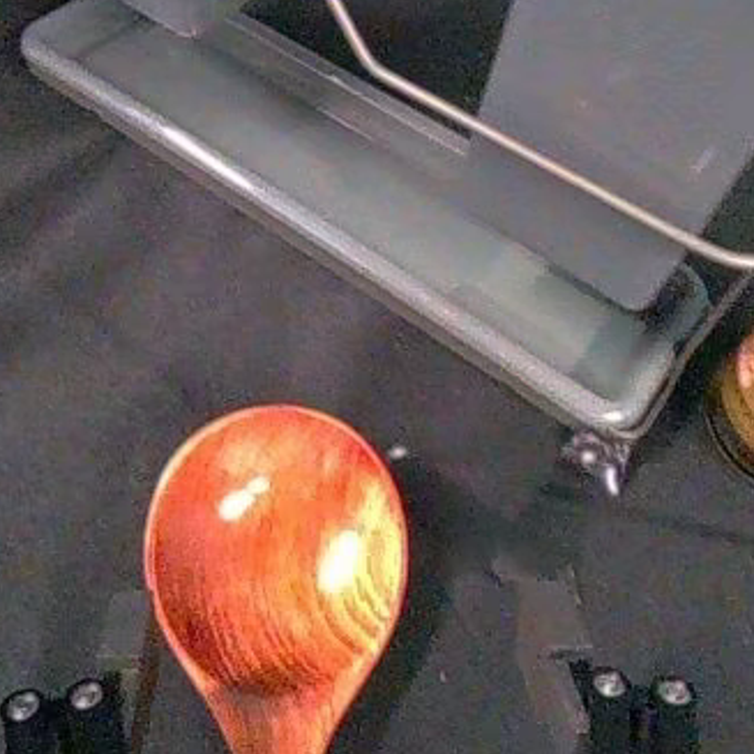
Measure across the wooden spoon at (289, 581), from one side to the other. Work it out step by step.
True span ≈ 6.8 cm
Edges: (216, 423), (347, 705)
Span in the image = √((347 - 216)² + (705 - 423)²) = 311 px
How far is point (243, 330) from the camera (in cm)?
26.9
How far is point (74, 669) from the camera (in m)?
0.215
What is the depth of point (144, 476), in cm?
24.3
